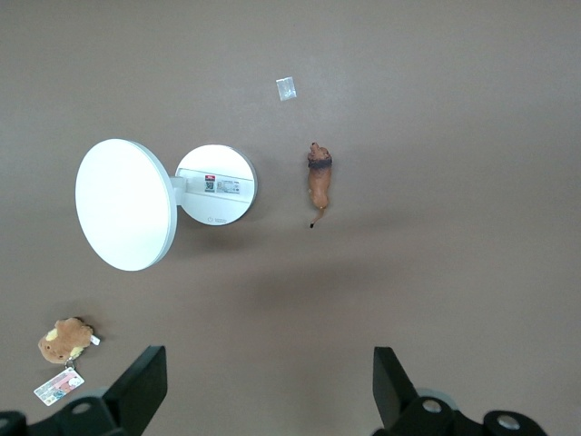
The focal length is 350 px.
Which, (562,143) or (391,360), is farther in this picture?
(562,143)

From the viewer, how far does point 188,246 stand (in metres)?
0.564

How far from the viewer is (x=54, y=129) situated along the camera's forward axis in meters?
0.532

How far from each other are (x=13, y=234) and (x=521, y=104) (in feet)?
2.674

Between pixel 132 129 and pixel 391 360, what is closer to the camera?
pixel 391 360

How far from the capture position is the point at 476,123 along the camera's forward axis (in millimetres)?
520

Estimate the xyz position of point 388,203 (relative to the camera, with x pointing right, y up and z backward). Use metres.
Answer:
(0.147, 0.028, -0.545)

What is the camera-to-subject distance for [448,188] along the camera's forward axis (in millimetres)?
539

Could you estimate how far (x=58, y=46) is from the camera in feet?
1.671

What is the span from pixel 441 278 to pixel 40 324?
0.676m

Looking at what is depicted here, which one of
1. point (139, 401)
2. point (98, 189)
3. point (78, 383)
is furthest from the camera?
point (78, 383)

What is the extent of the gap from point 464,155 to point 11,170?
699mm

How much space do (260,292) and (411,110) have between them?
36.5 centimetres

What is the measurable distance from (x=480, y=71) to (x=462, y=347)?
43.8cm

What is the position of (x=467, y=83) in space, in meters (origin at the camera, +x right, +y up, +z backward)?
(0.255, 0.203, -0.509)

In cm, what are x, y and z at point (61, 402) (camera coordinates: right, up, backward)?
(-41.3, -32.2, -62.0)

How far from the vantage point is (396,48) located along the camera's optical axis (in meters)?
0.502

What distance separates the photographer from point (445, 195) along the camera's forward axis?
54.1 cm

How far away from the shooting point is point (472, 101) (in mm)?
514

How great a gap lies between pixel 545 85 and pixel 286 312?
519 mm

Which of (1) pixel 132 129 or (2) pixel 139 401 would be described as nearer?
(2) pixel 139 401

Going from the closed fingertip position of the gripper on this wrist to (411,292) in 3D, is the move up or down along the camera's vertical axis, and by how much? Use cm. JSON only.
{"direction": "down", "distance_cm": 5.2}

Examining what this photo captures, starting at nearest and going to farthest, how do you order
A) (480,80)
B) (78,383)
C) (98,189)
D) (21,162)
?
(98,189), (480,80), (21,162), (78,383)

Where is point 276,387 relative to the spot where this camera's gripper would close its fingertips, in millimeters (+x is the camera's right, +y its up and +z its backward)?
(-19, -225, -445)

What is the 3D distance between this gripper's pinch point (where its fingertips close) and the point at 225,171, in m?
0.383

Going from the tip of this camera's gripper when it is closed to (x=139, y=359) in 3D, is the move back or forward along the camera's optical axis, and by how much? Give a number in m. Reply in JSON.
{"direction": "back", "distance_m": 0.029}

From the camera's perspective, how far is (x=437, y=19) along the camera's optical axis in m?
0.494
